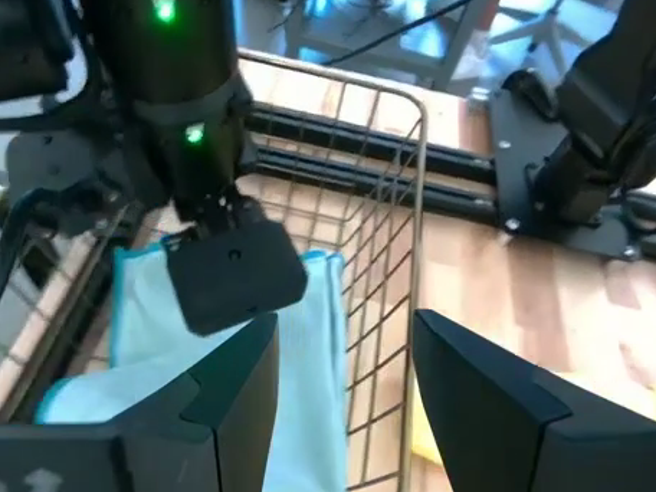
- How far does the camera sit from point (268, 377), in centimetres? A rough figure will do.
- 9 cm or so.
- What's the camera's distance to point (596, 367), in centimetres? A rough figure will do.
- Around 37 cm.
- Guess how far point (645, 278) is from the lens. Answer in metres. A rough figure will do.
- The depth is 0.43 m.
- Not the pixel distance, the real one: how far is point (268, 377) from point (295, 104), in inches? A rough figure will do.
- Best guess: 17 in.
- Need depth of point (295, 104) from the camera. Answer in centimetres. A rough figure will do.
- About 49 cm.
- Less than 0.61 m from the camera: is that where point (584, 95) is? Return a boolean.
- true
